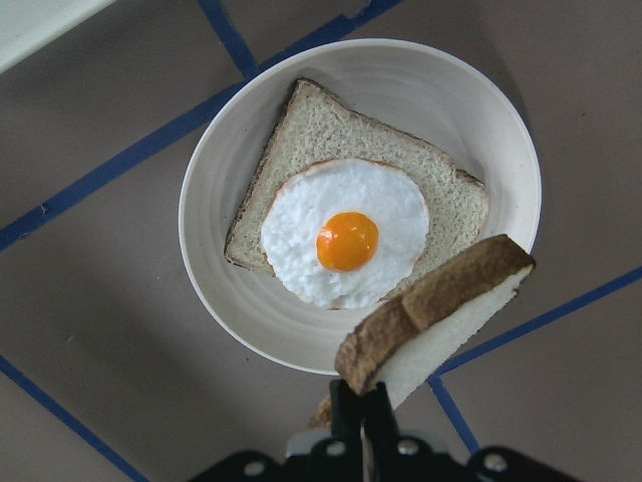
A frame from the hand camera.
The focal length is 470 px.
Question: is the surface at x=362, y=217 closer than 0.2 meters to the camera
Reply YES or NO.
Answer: NO

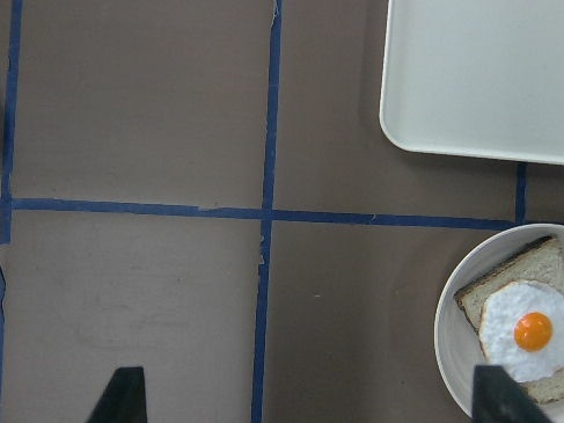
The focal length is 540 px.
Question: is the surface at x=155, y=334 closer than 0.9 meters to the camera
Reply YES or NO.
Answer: YES

